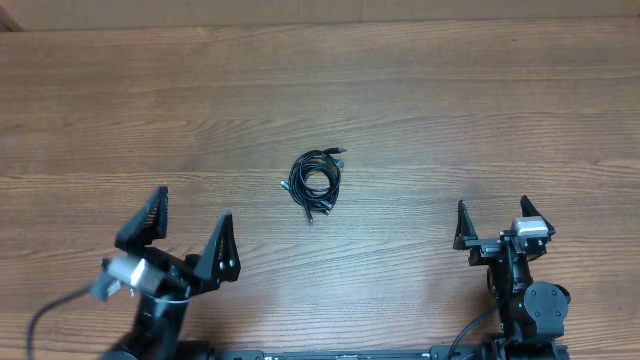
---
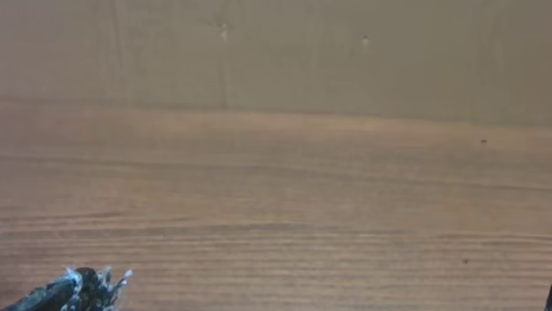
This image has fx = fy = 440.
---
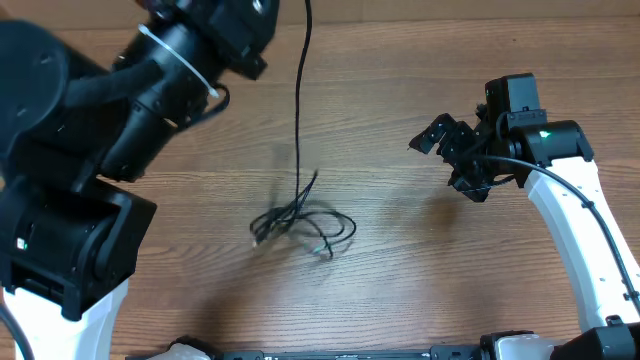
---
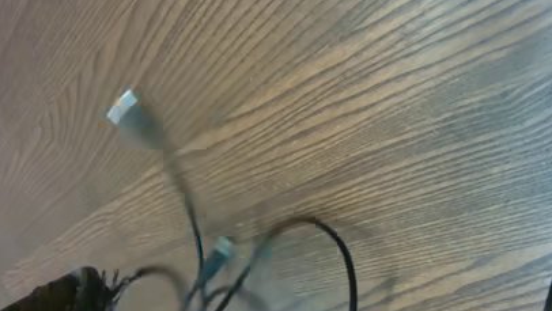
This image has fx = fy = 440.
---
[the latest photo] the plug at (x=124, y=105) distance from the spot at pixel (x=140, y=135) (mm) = 31
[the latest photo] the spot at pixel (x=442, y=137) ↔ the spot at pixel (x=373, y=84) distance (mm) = 53
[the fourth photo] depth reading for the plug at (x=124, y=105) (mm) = 431
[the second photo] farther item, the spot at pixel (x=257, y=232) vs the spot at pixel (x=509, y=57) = spot at pixel (x=509, y=57)
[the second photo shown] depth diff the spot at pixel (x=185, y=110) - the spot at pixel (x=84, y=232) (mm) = 240
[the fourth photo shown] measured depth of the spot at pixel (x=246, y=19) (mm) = 305
